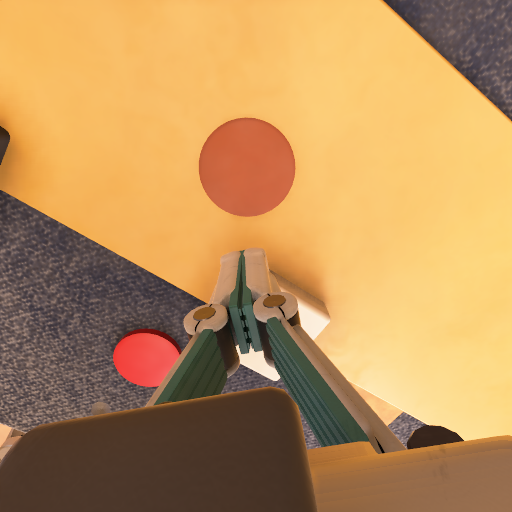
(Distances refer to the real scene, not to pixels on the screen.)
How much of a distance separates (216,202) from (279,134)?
7.6 cm

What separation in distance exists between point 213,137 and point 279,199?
0.073 metres

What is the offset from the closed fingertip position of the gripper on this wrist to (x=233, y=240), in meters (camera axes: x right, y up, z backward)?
(-0.015, 0.027, -0.125)

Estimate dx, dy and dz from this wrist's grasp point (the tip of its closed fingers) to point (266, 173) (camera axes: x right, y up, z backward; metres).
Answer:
(0.014, 0.082, -0.101)

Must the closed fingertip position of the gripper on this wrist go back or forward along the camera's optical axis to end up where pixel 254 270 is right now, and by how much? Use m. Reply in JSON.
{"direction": "back", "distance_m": 0.020}

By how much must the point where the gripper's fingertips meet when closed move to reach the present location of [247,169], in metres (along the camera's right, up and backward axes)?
(-0.002, 0.085, -0.099)

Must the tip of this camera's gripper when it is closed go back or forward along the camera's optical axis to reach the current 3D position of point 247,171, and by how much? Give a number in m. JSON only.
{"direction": "forward", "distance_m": 0.100}

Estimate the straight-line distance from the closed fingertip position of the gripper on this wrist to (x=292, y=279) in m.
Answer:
0.148

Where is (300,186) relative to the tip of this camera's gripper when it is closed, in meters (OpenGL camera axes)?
(0.043, 0.072, -0.108)

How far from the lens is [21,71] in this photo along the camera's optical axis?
0.796 feet

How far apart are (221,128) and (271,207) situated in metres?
0.075

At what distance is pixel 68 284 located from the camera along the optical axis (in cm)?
31.8

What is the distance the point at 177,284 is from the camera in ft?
1.027

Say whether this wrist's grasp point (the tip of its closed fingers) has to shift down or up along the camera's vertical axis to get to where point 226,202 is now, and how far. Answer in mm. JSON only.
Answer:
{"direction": "up", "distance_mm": 59}

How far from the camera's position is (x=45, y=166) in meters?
0.269

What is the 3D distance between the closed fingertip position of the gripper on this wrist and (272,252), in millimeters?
133

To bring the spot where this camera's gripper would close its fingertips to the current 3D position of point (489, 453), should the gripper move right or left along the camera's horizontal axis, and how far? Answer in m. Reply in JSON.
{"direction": "right", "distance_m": 0.037}

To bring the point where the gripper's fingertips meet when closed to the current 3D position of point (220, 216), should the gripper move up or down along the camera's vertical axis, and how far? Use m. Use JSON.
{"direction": "up", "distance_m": 0.048}

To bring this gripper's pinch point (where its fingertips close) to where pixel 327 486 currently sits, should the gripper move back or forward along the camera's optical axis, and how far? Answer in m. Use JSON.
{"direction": "back", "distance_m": 0.127}

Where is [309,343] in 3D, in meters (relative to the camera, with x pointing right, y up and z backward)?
(0.018, -0.029, -0.109)
